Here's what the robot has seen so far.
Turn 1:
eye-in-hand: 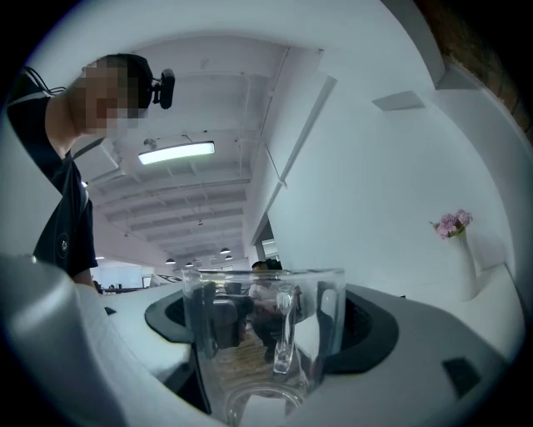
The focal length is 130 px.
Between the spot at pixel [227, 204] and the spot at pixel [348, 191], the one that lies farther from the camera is the spot at pixel [227, 204].
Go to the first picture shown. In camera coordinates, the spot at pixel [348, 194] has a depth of 0.8 m.
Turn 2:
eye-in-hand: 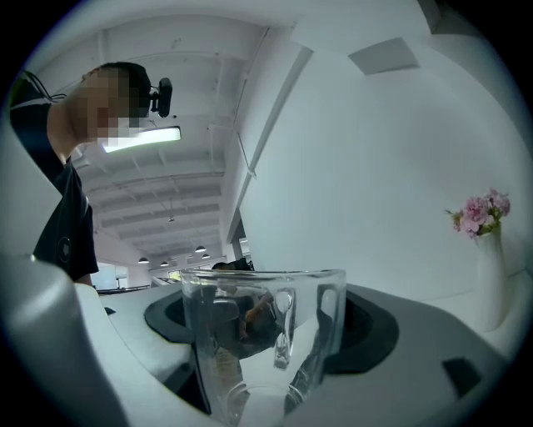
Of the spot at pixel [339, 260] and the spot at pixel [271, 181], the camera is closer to the spot at pixel [339, 260].
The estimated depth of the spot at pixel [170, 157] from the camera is 2.1 m.
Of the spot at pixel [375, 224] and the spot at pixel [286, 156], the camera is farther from the spot at pixel [286, 156].
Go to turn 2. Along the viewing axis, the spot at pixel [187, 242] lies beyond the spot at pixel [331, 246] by 4.9 m.
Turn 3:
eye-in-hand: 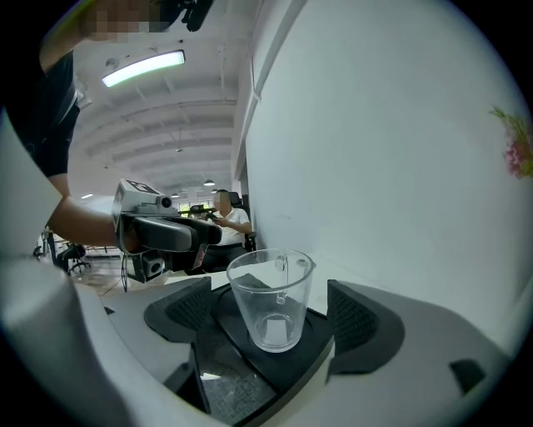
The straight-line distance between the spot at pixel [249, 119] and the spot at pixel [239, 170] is 2.4 m.
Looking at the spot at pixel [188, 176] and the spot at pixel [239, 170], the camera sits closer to the spot at pixel [239, 170].
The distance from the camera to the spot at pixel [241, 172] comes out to 4.1 m.
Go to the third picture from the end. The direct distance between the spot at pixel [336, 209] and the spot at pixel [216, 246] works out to 5.8 m.
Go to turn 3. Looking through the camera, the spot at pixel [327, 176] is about 0.4 m away.
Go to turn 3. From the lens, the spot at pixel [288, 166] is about 0.7 m away.
